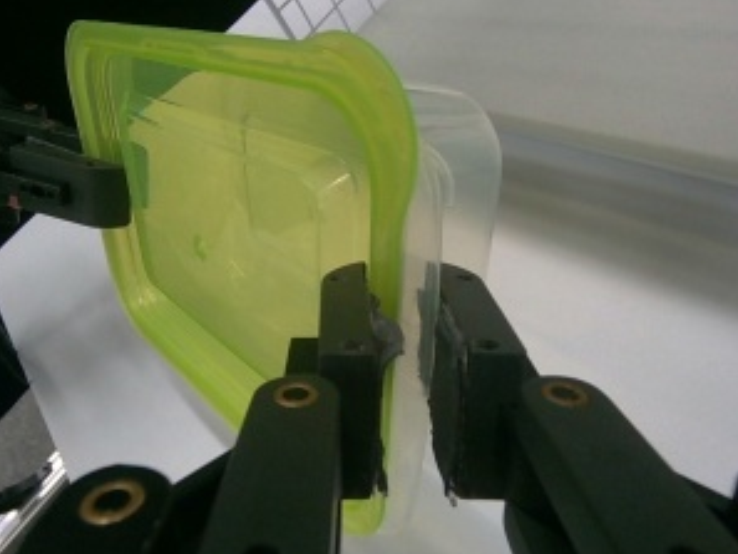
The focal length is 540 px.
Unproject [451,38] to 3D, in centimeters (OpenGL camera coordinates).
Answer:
(4.8, 14.0, -31.7)

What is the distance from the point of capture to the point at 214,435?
0.819 ft

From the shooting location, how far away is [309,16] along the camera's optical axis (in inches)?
17.41

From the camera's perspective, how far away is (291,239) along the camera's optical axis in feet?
0.531

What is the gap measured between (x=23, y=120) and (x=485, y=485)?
8.74 inches

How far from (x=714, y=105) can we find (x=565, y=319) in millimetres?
102

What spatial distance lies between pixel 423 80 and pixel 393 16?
3.37 inches

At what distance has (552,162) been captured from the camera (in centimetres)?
25.1

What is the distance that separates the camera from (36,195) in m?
0.186

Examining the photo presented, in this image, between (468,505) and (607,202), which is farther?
(607,202)

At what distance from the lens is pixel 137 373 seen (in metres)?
0.297

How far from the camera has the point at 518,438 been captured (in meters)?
0.073

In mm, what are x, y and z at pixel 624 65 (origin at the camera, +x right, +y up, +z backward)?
(114, 94, -244)

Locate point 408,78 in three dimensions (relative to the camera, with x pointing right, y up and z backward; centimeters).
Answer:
(2.3, 11.6, -31.5)

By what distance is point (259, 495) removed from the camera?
52 millimetres

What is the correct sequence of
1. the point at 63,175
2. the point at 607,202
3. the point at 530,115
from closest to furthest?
1. the point at 63,175
2. the point at 607,202
3. the point at 530,115

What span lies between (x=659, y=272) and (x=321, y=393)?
174 millimetres

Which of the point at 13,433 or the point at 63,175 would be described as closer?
the point at 63,175

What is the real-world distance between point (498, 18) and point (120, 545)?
1.064 ft

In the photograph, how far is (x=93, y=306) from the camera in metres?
0.353

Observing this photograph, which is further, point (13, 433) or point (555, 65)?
point (13, 433)

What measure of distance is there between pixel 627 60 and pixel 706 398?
154mm

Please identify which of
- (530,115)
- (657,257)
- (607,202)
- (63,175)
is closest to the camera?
(63,175)
